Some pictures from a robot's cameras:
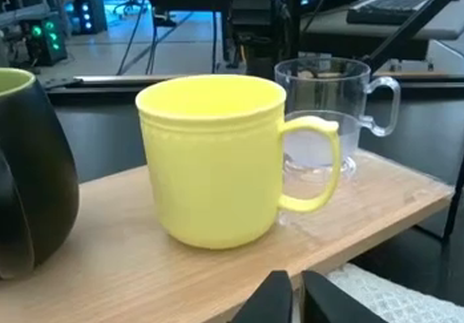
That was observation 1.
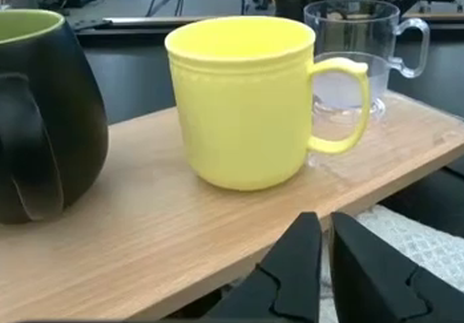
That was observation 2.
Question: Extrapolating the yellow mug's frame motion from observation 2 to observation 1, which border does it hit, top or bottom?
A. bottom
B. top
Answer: A.

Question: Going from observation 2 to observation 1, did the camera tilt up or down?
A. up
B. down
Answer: A.

